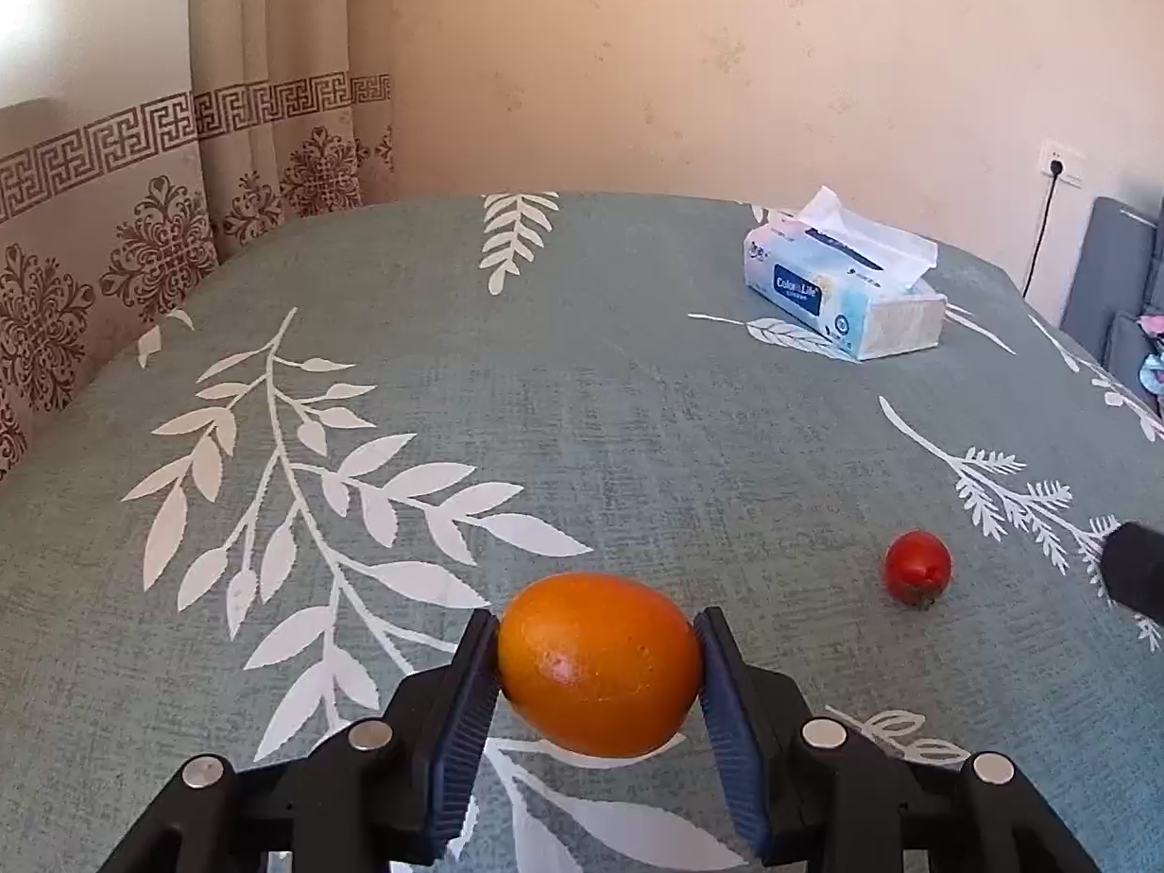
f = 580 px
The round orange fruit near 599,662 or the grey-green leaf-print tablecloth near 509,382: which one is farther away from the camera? The grey-green leaf-print tablecloth lies farther out.
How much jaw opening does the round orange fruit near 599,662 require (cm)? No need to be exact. roughly 4 cm
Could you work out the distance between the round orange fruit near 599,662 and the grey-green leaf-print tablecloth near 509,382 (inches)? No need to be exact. Best guess: 8 in.
